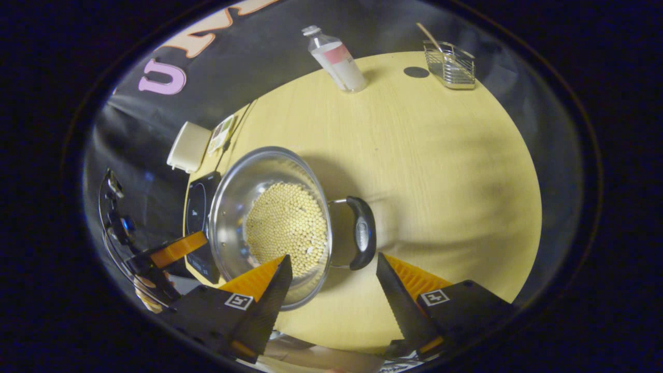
point-to-point distance the pot located at 232,207–the cooktop located at 197,207: 21 cm
the cooktop located at 197,207 rearward offset from the pot located at 232,207: 8 cm
the surface at 434,168 camera distance: 18 cm
the surface at 319,119 distance to camera: 29 cm
viewer distance to the surface at 420,212: 17 cm
nearest pick (the surface at 359,168, the surface at 384,220): The surface at 384,220
the surface at 457,123 depth (from camera): 17 cm
